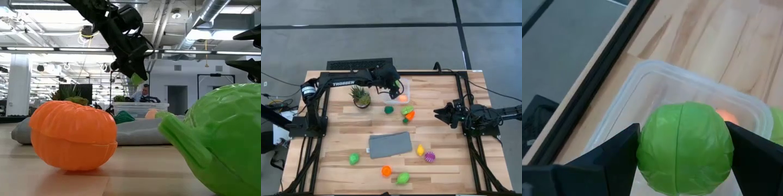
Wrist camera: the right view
Compute the distance from the fingertips to the round green toy vegetable at (685, 147). In cm, please. 3
